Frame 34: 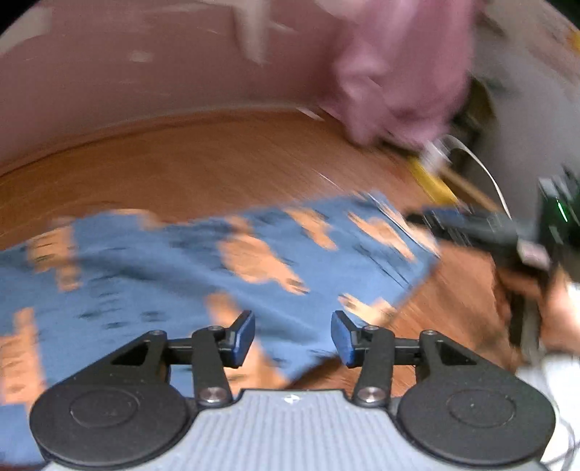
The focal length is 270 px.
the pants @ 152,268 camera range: 20.7 cm.
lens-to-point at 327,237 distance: 32.3 cm.
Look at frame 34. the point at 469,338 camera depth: 27.0 cm.
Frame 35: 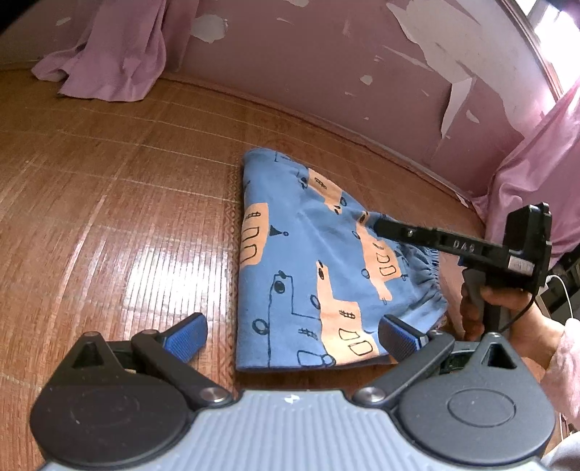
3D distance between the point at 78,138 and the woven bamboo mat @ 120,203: 12.0 cm.
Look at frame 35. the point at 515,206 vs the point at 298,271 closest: The point at 298,271.
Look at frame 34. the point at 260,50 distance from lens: 50.1 cm.
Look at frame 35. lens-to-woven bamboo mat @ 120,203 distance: 18.3 cm.
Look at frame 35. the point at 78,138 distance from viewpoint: 19.8 cm.
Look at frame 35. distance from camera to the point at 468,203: 75.1 cm.
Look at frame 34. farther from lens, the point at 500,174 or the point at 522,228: The point at 500,174.
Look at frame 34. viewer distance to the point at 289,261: 27.8 cm.
